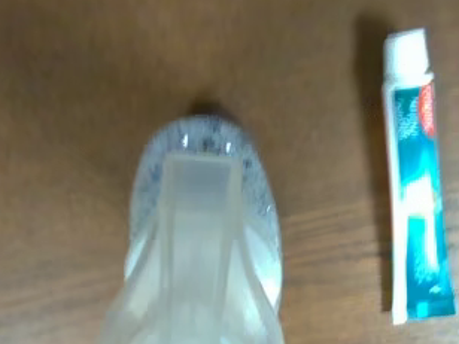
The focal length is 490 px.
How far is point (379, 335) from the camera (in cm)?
27.0
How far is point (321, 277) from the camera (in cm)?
26.1
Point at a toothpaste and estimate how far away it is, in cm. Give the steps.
Position in the image: (423, 297)
Edge pixels: (397, 34), (424, 317)
Apparent span = sqrt((424 - 397)**2 + (317 - 34)**2) = 284 px
Actual span ~ 14.4 cm
Distance from the camera = focal length * actual span / apparent span = 490 * 14.4 / 284 = 24.8 cm
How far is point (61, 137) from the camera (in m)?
0.242
